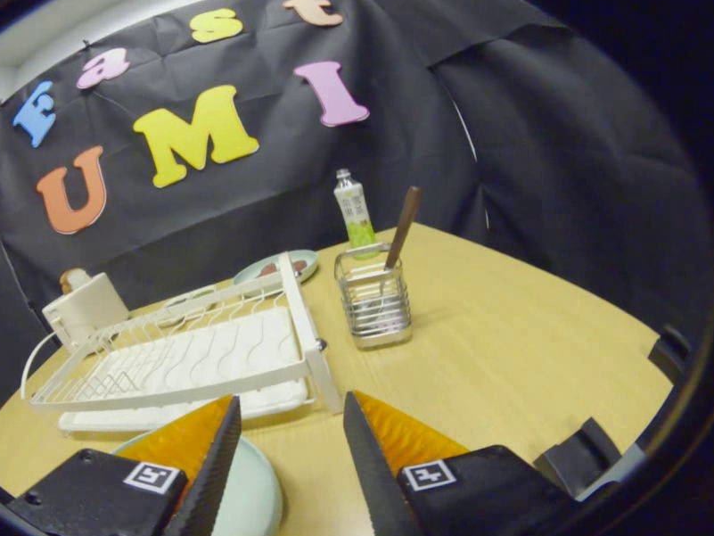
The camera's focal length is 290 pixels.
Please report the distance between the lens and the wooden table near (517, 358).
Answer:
215 millimeters from the camera.
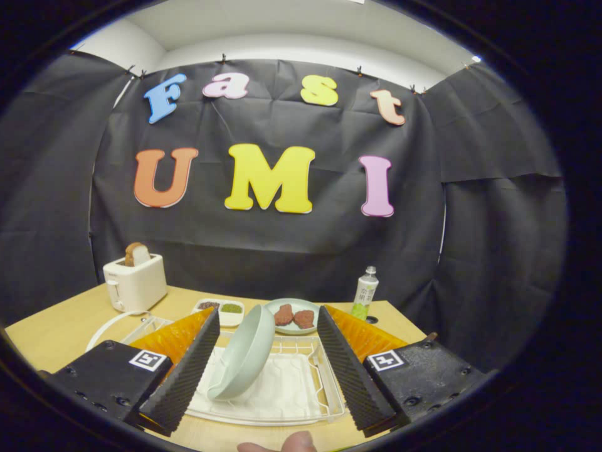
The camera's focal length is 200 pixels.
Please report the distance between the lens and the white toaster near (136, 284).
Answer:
392 millimeters from the camera.
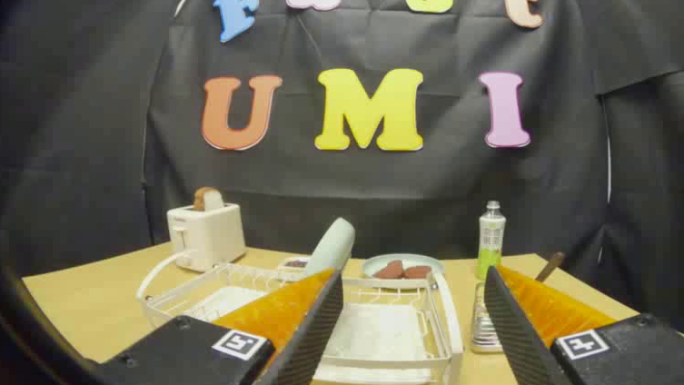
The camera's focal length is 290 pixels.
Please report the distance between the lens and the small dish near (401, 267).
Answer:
685 millimeters from the camera.
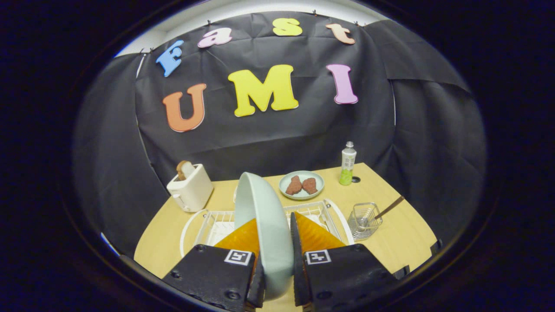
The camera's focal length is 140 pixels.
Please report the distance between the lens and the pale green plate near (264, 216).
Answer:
95 millimeters from the camera.
